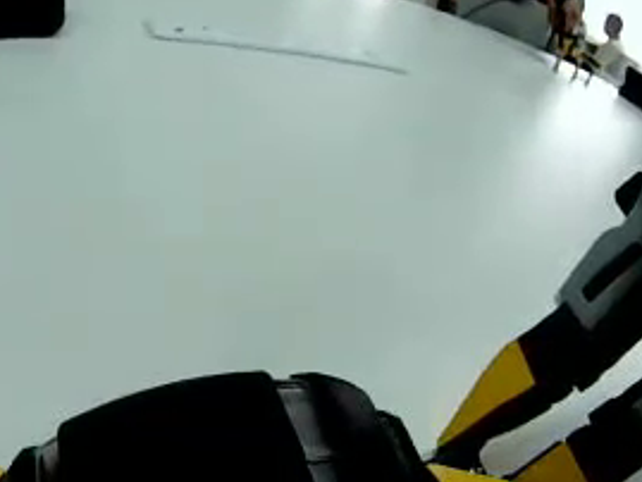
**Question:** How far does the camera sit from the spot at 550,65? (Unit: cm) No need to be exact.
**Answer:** 122 cm

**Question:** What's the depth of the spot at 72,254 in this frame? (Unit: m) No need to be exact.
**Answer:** 0.20 m

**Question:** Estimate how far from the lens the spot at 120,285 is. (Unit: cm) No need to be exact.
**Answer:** 19 cm

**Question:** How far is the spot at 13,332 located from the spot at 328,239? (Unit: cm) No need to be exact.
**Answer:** 16 cm

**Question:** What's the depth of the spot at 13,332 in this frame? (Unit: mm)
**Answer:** 157 mm

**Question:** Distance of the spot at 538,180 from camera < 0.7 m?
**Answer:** Yes

